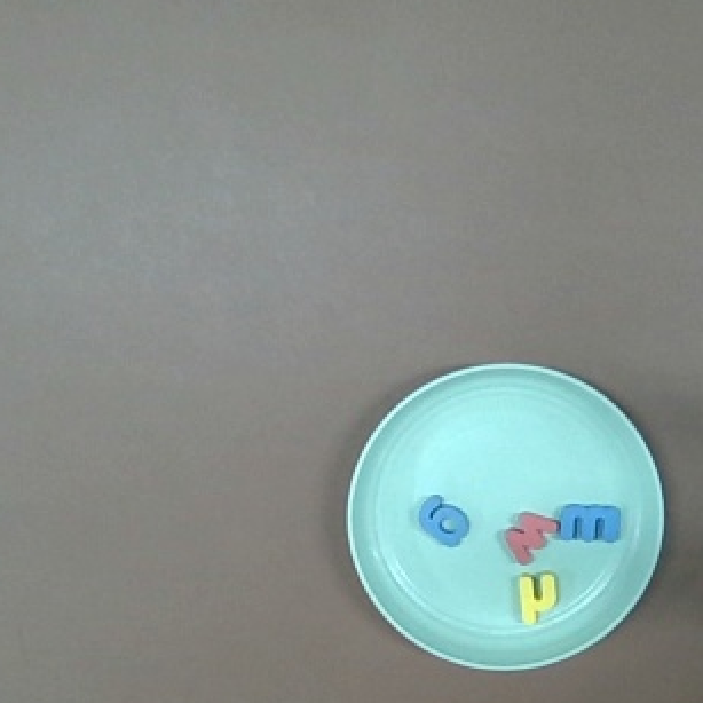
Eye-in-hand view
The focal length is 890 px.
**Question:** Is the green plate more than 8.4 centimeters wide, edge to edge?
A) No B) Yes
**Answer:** B

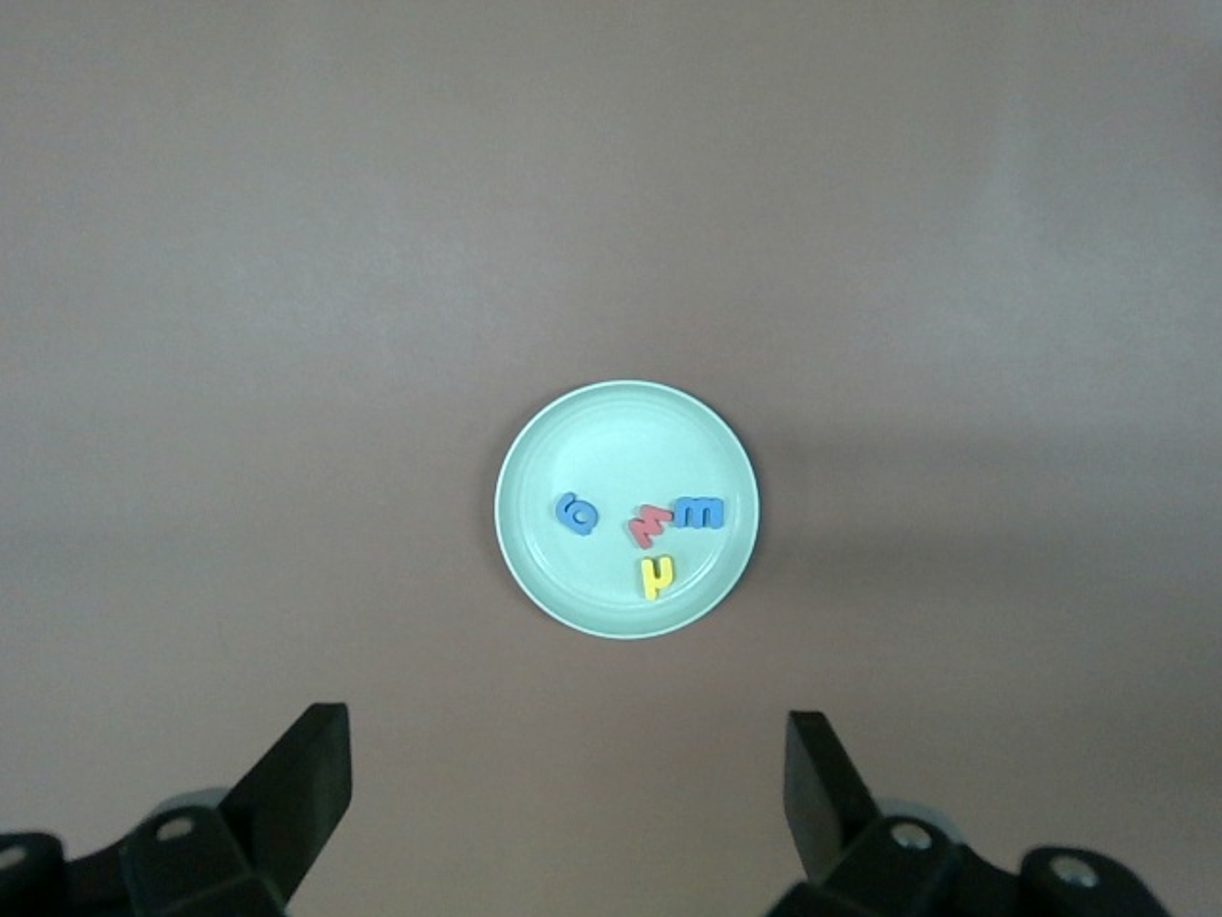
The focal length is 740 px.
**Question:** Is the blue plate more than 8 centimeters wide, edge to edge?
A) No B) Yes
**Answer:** B

